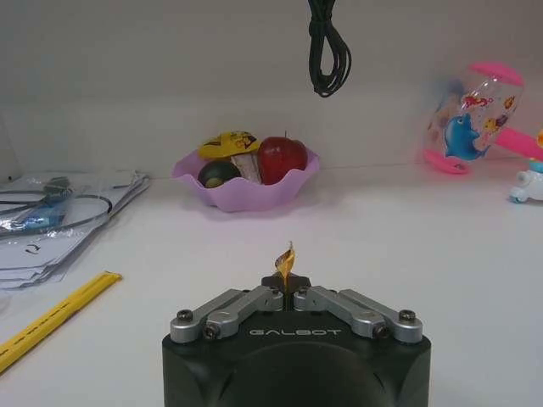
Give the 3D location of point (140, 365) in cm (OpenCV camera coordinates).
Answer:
(-8.8, 11.2, 23.0)

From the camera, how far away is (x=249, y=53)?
539 millimetres

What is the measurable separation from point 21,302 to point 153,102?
376 millimetres

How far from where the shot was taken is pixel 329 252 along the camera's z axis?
356mm

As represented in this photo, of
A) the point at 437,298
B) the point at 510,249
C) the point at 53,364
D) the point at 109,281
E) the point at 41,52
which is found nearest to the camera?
the point at 53,364

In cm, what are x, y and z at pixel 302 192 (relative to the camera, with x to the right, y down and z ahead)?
(5.4, -2.0, 51.3)

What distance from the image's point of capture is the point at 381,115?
58.5 cm

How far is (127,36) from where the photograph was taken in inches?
20.59

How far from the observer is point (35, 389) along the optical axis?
0.217 m

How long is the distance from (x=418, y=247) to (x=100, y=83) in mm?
541

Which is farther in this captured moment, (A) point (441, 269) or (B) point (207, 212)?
(B) point (207, 212)

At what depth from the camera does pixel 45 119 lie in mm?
570

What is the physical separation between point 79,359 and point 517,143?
0.658 metres

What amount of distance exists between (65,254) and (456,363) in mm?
368

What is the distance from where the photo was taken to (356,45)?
538 mm

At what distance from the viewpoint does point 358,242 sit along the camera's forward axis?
1.215 ft

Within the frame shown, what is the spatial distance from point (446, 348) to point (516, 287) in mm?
112

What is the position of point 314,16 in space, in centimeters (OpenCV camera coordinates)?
(4.3, -17.2, 29.9)

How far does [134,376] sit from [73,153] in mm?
499

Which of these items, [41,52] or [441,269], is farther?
[41,52]

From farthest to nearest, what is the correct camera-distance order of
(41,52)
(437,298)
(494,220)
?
(41,52) → (494,220) → (437,298)

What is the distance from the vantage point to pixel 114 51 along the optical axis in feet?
1.742

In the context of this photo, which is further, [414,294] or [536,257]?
[536,257]
